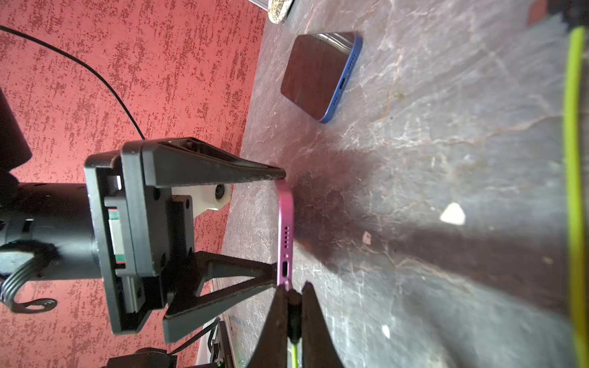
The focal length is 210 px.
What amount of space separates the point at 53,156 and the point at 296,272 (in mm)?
576

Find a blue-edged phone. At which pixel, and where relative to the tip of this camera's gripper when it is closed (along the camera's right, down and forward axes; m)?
[321,72], offset (0.029, -0.147, 0.103)

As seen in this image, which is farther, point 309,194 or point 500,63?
point 309,194

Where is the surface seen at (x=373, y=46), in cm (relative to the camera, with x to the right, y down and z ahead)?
(6.1, -9.1, 15.2)

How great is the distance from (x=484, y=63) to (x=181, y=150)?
0.144 metres

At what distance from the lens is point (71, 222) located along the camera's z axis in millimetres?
112

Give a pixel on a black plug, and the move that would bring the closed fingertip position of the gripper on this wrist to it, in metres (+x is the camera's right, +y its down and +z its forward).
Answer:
(293, 308), offset (0.001, -0.003, -0.013)

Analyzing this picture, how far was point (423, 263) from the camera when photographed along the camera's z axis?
0.310ft

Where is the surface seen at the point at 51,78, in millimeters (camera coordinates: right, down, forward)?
(-497, -197, 428)

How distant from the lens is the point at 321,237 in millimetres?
165

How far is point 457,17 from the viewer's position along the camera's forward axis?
0.100 metres

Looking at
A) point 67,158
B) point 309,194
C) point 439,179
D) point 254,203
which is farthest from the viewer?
point 67,158

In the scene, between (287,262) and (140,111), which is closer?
(287,262)

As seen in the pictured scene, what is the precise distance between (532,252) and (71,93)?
69.1 centimetres

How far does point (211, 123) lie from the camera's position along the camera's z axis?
563 mm

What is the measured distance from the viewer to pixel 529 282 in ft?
0.215

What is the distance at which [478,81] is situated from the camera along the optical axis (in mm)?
88

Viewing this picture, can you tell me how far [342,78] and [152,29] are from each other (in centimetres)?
56.1

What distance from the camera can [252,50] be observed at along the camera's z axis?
1.965 feet
